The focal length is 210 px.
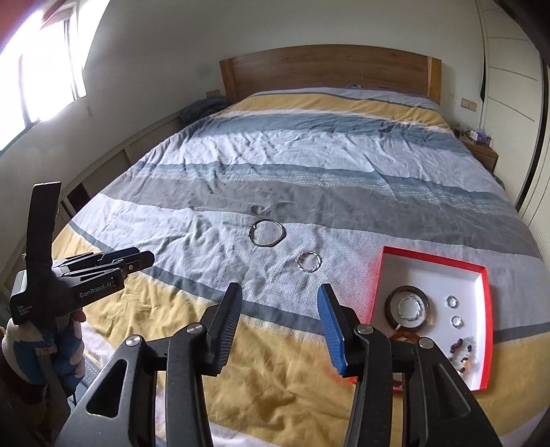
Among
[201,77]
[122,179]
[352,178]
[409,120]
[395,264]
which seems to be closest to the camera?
[395,264]

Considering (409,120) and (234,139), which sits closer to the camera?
(234,139)

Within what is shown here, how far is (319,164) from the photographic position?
59.7 cm

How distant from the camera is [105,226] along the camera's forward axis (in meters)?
0.506

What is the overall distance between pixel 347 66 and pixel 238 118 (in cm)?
94.1

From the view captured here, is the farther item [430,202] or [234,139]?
[234,139]

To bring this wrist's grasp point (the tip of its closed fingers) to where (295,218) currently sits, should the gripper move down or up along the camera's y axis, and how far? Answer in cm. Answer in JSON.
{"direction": "up", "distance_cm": 6.9}

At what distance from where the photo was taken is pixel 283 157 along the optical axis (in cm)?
65.6

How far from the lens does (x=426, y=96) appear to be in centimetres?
105.3

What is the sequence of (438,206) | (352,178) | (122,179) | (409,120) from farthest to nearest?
(409,120) → (122,179) → (352,178) → (438,206)

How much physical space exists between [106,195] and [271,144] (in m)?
0.724

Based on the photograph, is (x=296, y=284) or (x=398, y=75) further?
(x=398, y=75)

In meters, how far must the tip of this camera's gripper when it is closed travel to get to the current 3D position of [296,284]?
0.199

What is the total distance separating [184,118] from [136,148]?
56.3cm

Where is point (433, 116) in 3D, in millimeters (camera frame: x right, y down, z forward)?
(946, -728, 899)

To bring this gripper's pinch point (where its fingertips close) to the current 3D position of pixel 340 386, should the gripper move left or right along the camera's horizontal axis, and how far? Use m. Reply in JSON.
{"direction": "right", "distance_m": 0.072}

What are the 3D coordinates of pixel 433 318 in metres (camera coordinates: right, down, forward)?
(0.228, 0.125, 0.236)

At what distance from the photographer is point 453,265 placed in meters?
0.257

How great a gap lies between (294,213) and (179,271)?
257 millimetres

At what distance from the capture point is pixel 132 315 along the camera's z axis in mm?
288

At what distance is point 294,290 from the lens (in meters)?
0.316

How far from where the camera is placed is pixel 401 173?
20.39 inches

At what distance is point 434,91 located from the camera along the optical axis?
3.331ft

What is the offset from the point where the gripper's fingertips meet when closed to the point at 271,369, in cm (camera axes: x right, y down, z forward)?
(-1.2, 13.7, 10.3)

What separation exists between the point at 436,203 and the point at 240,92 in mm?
1832

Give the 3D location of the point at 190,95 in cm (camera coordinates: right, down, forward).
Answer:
(-91.4, -141.4, 167.7)

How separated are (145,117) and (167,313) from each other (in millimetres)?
1781
